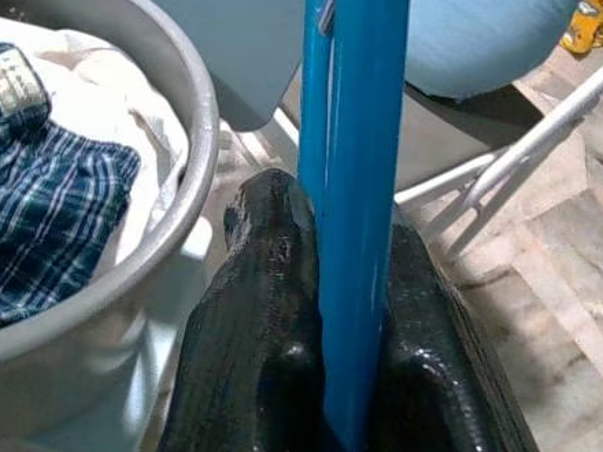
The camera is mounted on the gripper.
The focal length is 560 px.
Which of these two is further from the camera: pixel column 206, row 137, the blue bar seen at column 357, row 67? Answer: pixel column 206, row 137
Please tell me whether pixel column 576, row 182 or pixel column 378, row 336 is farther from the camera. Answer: pixel column 576, row 182
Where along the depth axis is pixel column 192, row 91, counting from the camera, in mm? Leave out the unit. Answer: 366
